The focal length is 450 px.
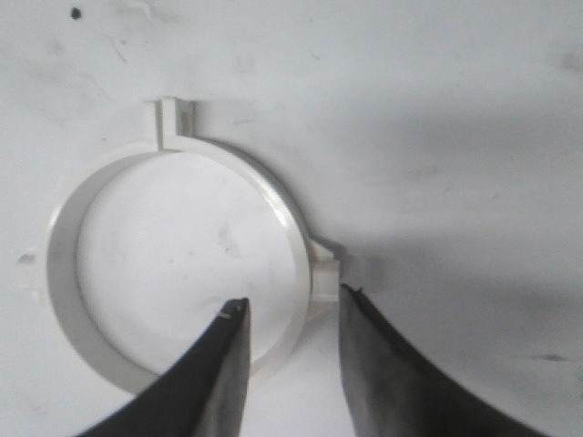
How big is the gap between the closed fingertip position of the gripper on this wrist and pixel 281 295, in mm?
94

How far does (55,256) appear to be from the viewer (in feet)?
0.67

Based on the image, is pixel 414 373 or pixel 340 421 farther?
pixel 340 421

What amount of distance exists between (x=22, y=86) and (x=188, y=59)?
8.4 centimetres

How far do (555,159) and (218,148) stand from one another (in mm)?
140

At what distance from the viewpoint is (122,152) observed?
0.638 ft

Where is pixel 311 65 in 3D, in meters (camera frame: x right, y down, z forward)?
(0.010, -0.063, 0.197)

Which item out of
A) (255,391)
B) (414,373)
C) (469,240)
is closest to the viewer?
(414,373)

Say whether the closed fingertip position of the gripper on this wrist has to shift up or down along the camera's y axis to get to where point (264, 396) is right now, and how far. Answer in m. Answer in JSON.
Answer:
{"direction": "down", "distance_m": 0.059}

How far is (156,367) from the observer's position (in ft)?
0.73

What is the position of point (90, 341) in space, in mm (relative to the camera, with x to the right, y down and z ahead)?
(-92, 63, 211)

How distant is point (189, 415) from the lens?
0.07 meters

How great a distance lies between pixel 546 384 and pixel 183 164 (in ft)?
0.62

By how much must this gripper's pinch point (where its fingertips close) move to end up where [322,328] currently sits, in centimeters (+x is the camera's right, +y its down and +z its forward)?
(1.3, 2.4, 9.3)

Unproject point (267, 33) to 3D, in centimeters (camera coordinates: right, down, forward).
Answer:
(-0.9, -7.7, 19.8)

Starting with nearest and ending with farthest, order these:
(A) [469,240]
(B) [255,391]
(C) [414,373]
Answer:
(C) [414,373] → (A) [469,240] → (B) [255,391]

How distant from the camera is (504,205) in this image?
191mm

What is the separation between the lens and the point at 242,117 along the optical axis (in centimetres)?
20.4

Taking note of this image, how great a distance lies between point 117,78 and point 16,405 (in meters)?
0.18

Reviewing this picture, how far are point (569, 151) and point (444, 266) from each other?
0.07 meters

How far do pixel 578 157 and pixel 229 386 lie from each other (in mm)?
173

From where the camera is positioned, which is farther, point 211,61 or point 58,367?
point 58,367

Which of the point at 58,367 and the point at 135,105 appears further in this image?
the point at 58,367

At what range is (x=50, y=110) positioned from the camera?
0.22m

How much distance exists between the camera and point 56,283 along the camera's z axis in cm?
20.6

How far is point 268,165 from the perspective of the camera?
0.671 ft

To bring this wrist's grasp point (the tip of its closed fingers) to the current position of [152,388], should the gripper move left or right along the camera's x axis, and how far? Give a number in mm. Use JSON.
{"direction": "left", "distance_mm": 26}
